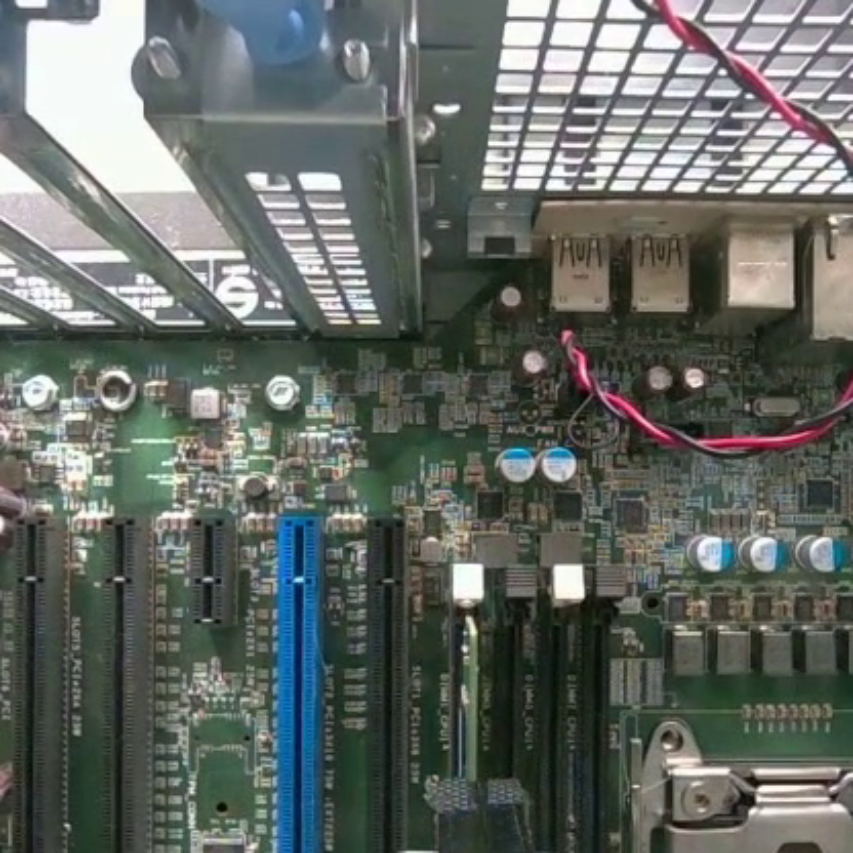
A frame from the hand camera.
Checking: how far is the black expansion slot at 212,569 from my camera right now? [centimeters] Approx. 18.8cm.
